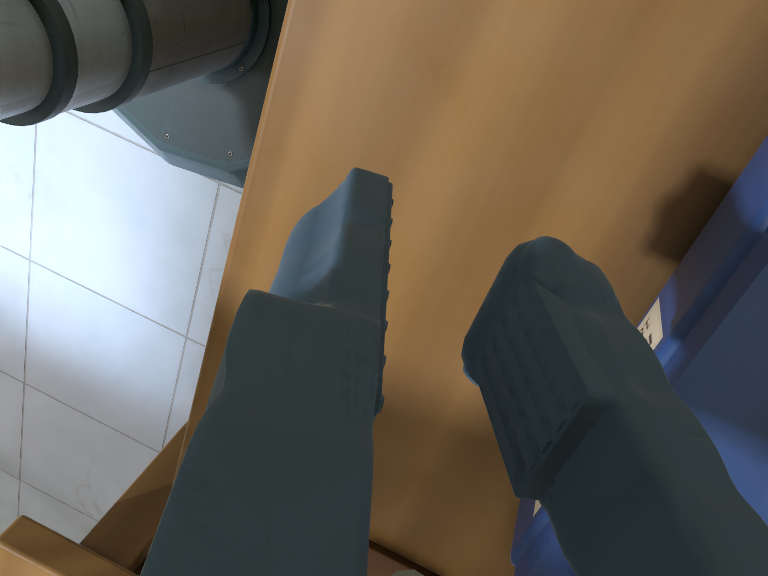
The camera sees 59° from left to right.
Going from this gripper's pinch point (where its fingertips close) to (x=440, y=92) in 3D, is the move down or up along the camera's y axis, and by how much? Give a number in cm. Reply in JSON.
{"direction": "up", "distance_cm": 5.6}

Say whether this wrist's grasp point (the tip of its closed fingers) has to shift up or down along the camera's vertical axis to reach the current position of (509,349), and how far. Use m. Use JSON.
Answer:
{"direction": "down", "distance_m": 0.022}

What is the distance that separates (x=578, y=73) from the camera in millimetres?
212

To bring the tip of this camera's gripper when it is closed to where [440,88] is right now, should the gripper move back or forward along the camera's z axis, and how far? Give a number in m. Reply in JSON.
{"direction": "forward", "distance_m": 0.077}

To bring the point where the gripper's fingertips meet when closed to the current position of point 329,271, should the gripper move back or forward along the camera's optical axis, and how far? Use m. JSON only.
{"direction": "back", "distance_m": 0.044}

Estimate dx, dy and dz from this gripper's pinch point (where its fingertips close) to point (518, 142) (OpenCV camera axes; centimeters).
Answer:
(4.8, -3.9, 7.7)

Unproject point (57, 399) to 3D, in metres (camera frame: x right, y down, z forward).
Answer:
(-0.801, 0.273, 1.651)

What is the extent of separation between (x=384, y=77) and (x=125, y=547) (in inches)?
17.14

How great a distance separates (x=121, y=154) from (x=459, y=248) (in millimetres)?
1158

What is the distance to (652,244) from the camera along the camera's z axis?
230 millimetres

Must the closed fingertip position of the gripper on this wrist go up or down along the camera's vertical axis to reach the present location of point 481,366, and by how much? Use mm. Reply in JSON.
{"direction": "down", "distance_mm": 27}

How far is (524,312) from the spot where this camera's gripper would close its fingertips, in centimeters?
3.8

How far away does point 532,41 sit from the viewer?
0.212 meters

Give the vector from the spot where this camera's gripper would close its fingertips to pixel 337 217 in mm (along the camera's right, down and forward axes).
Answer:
(-6, -3, -26)

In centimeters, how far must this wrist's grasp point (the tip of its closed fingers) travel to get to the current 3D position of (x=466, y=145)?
9.7

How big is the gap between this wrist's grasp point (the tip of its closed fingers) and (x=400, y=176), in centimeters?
10.1

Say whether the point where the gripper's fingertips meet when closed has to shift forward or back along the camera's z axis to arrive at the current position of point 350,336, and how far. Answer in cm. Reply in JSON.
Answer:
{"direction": "back", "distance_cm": 6.0}

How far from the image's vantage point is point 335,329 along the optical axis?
9.1cm

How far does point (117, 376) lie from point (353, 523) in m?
1.608

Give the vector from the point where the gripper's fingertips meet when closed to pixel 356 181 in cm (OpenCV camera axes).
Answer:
(-0.3, -1.1, -1.7)
